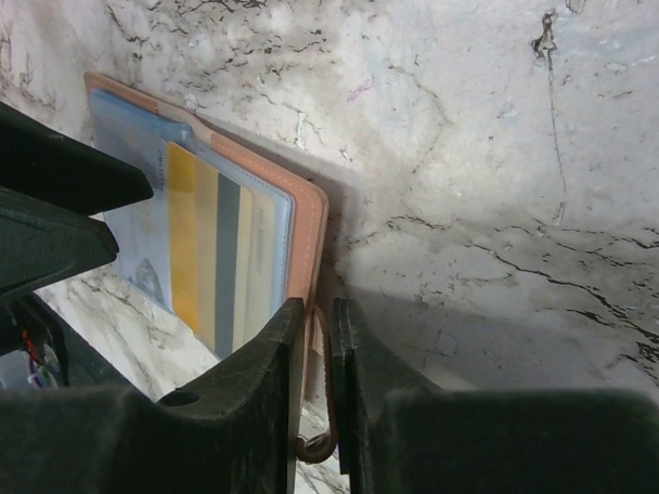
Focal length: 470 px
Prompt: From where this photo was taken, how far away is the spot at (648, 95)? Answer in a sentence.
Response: From the lens, the spot at (648, 95) is about 0.087 m away.

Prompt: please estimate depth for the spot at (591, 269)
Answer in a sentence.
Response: From where the picture was taken, the spot at (591, 269) is about 0.104 m away.

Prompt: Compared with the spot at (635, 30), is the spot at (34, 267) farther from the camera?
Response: yes

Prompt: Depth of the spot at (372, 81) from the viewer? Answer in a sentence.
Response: The spot at (372, 81) sits 0.126 m from the camera.

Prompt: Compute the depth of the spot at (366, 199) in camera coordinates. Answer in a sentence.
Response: The spot at (366, 199) appears at a camera distance of 0.141 m.

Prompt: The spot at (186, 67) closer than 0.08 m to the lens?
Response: no

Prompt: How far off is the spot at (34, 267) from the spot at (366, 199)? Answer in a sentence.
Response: The vector from the spot at (366, 199) to the spot at (34, 267) has a length of 0.108 m.

